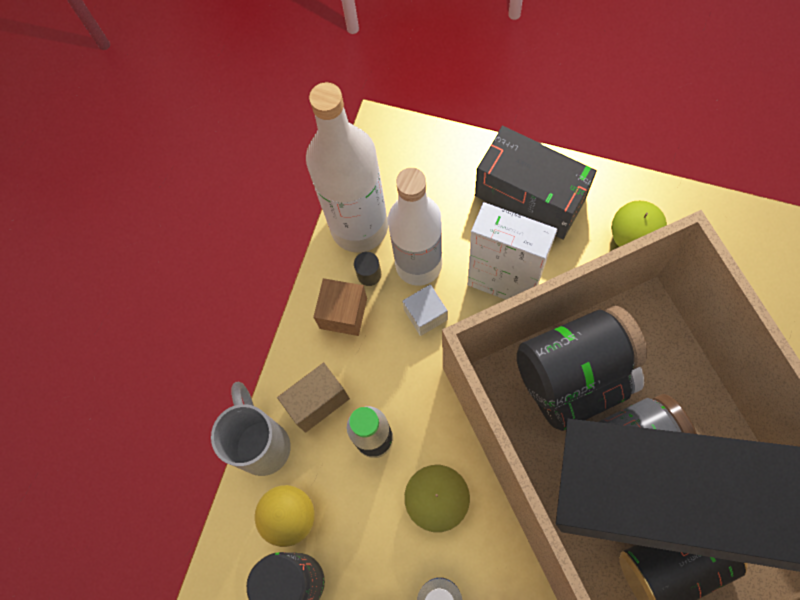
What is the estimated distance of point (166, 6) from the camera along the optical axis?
6.270 feet

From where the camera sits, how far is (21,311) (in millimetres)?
1684

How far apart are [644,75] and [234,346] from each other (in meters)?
1.086

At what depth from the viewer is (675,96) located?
175.7 cm

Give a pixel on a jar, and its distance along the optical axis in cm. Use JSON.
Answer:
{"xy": [581, 356], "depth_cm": 78.6}

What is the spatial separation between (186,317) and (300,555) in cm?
92.1

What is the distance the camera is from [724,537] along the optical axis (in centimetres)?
70.9

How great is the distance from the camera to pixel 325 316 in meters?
0.936

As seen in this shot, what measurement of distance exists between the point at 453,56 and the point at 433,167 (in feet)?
2.857

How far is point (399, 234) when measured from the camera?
86.0 cm

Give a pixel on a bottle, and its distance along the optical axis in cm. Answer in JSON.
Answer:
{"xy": [345, 174], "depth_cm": 82.4}

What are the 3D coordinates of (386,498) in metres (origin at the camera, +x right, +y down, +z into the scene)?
(-0.016, 0.230, 0.916)

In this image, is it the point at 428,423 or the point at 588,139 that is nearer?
the point at 428,423

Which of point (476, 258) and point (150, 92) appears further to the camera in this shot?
point (150, 92)

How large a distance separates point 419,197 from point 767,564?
0.480 metres

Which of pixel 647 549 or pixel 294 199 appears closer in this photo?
pixel 647 549

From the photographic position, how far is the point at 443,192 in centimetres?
103.3

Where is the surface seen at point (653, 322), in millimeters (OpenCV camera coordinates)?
(308, 27, 960)

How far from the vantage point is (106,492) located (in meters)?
1.554
